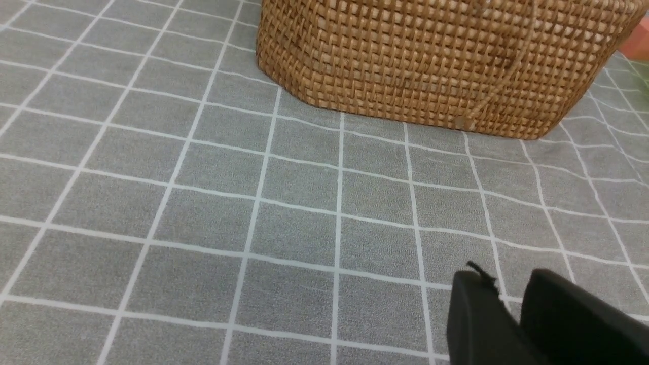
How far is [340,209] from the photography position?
27.2cm

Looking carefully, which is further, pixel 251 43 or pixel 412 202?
pixel 251 43

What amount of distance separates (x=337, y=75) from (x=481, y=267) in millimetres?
157

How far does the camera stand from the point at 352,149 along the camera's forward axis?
31.2 centimetres

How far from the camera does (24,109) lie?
0.888 ft

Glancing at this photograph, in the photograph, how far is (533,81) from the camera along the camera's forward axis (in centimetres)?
32.4

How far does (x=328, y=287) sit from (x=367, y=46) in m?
0.161

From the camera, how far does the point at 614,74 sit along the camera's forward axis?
0.494 meters

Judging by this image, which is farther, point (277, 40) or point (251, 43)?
point (251, 43)

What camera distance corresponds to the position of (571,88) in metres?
0.333

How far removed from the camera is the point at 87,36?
33.2 centimetres

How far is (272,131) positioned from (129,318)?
0.151 meters

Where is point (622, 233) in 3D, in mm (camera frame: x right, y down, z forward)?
(202, 31, 314)

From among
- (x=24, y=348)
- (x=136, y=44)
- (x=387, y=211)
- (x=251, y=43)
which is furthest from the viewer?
(x=251, y=43)

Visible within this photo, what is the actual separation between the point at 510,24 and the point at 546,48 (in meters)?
0.034

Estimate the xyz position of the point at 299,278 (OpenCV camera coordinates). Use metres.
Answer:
(-0.014, 0.046, 0.234)

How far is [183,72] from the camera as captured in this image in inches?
12.97

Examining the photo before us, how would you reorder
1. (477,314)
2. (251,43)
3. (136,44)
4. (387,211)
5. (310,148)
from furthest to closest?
(251,43) → (136,44) → (310,148) → (387,211) → (477,314)

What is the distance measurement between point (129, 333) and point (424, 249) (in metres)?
0.159

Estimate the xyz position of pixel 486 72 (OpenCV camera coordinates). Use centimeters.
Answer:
(10.9, -8.0, 31.6)

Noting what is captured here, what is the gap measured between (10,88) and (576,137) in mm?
417

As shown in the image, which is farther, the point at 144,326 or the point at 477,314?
the point at 144,326

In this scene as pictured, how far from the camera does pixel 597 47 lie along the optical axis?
12.16 inches
